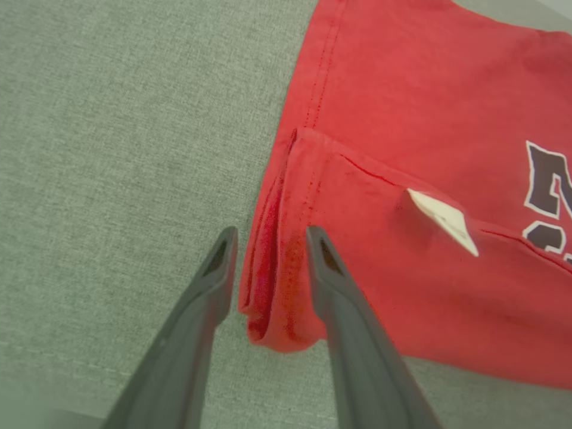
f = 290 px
Seen from the camera, of point <479, 257> and point <96, 212> the further one is point <479, 257>.
